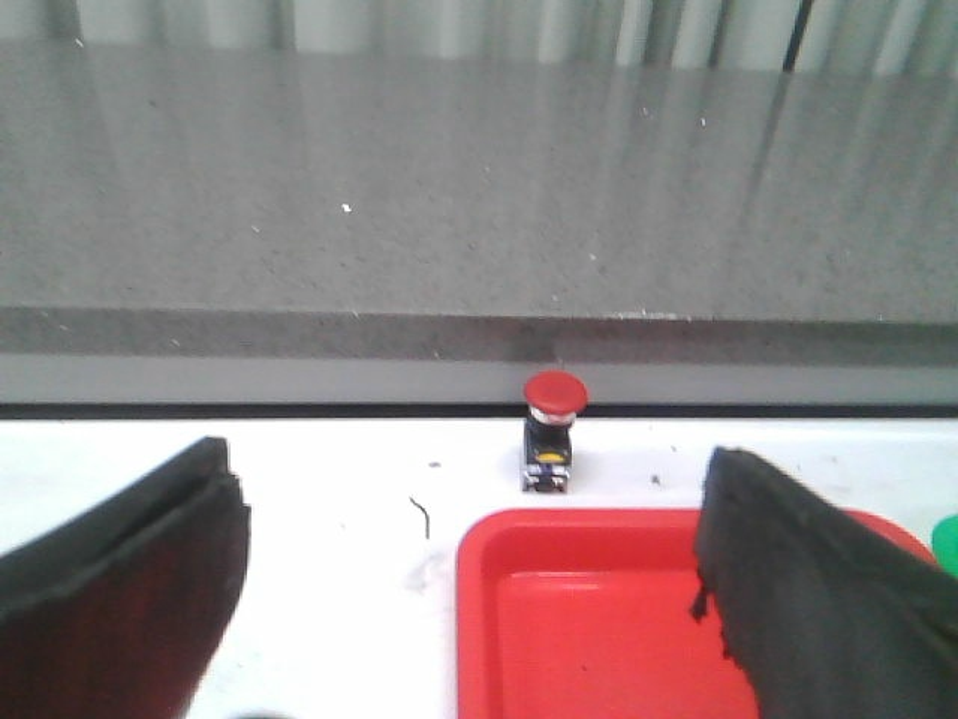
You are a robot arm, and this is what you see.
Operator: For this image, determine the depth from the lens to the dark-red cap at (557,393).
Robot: Roughly 45.1 centimeters.
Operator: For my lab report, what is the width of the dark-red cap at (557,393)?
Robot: Roughly 3.9 centimeters.
